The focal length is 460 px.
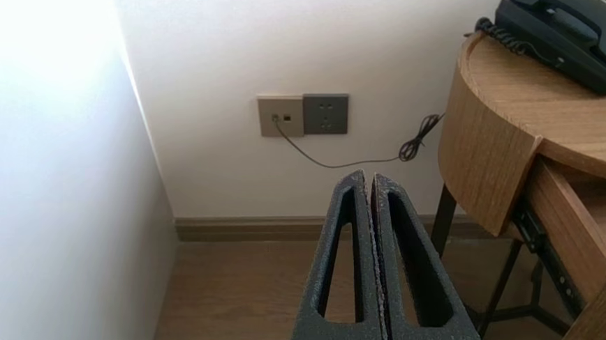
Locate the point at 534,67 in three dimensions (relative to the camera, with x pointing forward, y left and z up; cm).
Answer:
(57.9, -30.1, 13.4)

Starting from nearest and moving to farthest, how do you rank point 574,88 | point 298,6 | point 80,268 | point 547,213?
point 547,213, point 574,88, point 80,268, point 298,6

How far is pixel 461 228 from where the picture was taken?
1.13 metres

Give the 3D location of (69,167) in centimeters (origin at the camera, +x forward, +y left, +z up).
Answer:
(63.4, 31.5, 0.2)

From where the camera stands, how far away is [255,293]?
3.209 ft

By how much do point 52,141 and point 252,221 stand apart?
0.57 meters

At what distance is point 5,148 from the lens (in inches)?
19.79

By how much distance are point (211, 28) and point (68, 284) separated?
47.4 centimetres

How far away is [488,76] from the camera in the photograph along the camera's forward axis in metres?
0.56

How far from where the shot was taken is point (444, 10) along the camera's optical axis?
2.542 ft

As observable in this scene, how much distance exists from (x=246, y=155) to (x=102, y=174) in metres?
0.33

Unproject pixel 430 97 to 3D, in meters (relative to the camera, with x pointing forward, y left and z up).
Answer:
(0.882, -0.250, 0.141)

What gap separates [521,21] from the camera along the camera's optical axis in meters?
0.60

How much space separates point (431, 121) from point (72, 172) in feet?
2.11

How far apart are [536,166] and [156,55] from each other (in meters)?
0.67

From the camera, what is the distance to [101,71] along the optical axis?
29.51 inches

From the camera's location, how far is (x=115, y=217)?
77.3cm

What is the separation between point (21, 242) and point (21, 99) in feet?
0.53

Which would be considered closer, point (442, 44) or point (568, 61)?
point (568, 61)

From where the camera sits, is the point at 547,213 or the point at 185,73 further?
the point at 185,73

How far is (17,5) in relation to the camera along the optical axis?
21.25 inches

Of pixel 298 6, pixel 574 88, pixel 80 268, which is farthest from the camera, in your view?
pixel 298 6

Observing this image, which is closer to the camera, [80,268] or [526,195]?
[526,195]
